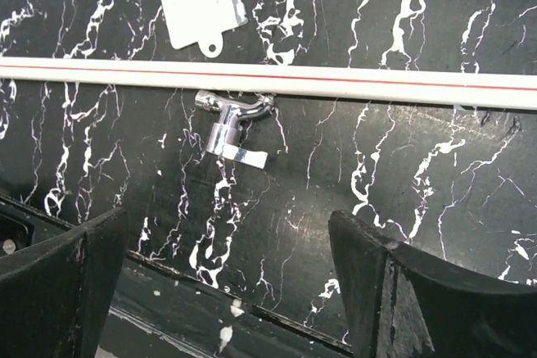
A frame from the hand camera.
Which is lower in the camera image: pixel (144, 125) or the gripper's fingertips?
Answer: the gripper's fingertips
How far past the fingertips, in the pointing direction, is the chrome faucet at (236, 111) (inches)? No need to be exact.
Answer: ~7 in
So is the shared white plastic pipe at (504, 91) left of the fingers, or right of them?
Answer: right
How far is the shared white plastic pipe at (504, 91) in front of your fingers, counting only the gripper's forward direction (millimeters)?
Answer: ~137 mm
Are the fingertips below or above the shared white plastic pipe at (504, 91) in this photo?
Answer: below
